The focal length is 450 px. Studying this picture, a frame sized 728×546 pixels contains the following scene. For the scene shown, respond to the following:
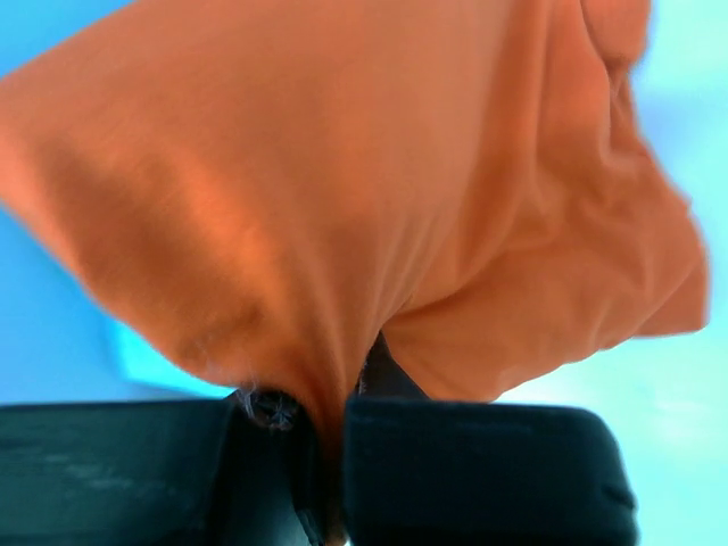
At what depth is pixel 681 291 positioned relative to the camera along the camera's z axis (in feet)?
0.637

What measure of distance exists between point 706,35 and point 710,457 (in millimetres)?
189

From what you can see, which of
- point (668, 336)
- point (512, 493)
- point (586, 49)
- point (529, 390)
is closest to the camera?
point (512, 493)

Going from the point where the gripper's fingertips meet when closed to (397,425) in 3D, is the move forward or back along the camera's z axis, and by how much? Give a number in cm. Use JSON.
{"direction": "back", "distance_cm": 11.6}

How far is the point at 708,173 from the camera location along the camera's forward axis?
0.188 m

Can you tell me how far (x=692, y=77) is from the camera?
184mm

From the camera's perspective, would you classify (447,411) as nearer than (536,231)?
Yes

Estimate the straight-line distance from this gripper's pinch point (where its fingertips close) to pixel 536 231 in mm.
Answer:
88

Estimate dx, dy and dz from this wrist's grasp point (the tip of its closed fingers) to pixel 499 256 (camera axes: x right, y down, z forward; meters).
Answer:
(0.060, -0.025, 0.028)

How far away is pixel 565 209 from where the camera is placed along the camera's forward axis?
18.1cm

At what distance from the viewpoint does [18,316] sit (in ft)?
0.994

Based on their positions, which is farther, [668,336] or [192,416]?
[668,336]

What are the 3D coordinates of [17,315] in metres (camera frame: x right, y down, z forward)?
(-0.238, 0.026, 0.303)

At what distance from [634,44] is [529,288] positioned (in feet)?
0.361

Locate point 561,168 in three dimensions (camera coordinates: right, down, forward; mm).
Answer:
(79, -43, 177)

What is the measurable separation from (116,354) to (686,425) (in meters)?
0.380

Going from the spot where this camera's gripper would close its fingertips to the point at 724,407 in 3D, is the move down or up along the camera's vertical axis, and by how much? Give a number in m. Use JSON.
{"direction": "down", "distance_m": 0.044}

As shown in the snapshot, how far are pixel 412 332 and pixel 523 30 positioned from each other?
0.117 m

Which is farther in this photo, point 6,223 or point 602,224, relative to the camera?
point 6,223

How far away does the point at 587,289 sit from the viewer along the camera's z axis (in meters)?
0.180

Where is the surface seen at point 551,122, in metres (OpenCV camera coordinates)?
(0.073, -0.061, 0.174)

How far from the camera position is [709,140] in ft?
0.609

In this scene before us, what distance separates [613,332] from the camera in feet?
0.624

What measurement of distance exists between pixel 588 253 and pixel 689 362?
82mm

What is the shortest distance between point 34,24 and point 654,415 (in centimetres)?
38.8

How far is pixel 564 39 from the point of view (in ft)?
0.562

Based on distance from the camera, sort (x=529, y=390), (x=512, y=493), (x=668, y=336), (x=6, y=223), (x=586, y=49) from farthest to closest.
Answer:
(x=6, y=223) > (x=529, y=390) > (x=668, y=336) > (x=586, y=49) > (x=512, y=493)
